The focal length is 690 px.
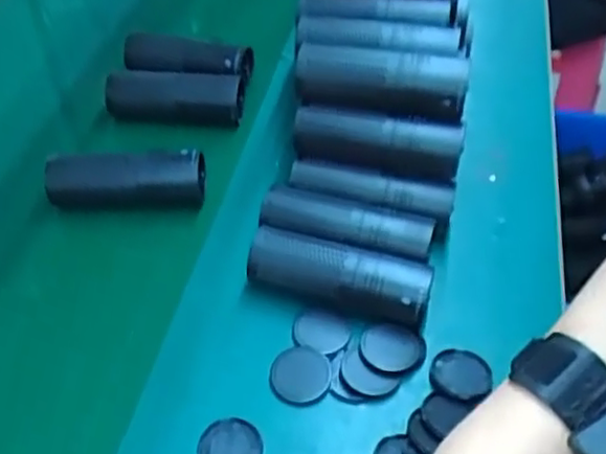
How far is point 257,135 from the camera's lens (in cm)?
89.5

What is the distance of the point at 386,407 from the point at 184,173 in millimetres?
316

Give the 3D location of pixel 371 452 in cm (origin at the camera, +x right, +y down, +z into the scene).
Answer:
(5.2, 17.4, 53.6)

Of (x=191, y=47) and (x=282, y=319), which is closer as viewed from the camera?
(x=282, y=319)

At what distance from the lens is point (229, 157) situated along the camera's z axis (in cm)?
93.0

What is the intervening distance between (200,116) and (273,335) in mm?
339

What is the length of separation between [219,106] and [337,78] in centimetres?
20.4

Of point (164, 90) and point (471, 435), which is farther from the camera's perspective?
point (164, 90)

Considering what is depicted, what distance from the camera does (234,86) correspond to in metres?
0.812

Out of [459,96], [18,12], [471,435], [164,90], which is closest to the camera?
[471,435]

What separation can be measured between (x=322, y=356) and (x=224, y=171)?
42.2 cm

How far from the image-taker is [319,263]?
2.029 feet

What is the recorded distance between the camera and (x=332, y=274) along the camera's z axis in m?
0.616

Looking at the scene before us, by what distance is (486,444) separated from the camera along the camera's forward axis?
341 millimetres

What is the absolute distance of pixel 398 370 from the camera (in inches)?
22.76

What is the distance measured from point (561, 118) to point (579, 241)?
0.834 ft

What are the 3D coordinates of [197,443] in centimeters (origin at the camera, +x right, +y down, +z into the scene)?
(-8.5, 17.4, 55.3)

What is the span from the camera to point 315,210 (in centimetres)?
65.6

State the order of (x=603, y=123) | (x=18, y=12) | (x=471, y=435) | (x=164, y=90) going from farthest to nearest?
(x=603, y=123), (x=18, y=12), (x=164, y=90), (x=471, y=435)

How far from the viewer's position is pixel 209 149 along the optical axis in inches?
36.44

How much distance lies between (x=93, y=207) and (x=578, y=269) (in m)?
0.919

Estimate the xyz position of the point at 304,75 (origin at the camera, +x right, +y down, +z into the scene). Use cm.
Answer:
(0.1, -15.1, 68.9)

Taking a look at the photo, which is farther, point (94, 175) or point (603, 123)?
point (603, 123)
